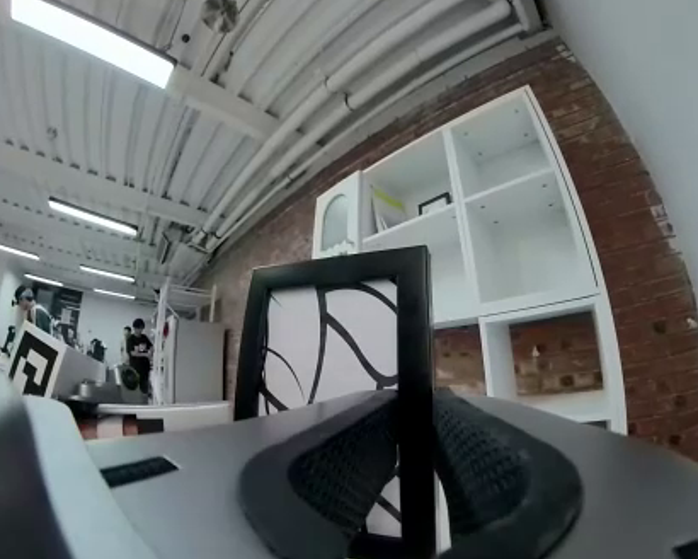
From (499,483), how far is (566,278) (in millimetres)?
799

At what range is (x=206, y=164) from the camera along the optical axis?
2.402m

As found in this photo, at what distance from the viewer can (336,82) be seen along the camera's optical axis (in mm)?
1185

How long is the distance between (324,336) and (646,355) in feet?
2.970

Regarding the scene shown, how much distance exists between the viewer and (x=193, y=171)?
98.54 inches

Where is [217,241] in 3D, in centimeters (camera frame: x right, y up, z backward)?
(-161.5, 43.9, -310.3)

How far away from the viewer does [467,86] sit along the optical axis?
1.066 metres

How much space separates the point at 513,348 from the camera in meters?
0.741

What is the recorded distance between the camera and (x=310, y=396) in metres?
0.136

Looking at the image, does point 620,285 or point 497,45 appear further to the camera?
point 497,45

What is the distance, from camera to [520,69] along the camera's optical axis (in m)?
0.843

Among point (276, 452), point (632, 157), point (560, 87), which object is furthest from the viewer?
point (560, 87)

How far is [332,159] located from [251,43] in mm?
976

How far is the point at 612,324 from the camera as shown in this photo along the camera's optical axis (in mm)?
339

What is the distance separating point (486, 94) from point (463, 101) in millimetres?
126

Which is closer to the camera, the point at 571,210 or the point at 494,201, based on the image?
the point at 571,210

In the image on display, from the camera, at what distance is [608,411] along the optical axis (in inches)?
12.67

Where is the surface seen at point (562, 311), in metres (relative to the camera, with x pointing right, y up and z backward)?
(0.476, -0.082, -0.455)

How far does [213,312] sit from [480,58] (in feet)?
11.781

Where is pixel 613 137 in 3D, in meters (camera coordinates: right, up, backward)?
(0.919, 0.516, -0.528)

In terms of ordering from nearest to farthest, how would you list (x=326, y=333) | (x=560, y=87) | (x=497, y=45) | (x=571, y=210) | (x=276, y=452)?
(x=276, y=452), (x=326, y=333), (x=571, y=210), (x=560, y=87), (x=497, y=45)

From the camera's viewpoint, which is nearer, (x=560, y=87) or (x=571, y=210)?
(x=571, y=210)

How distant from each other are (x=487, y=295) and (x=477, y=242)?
0.151 m
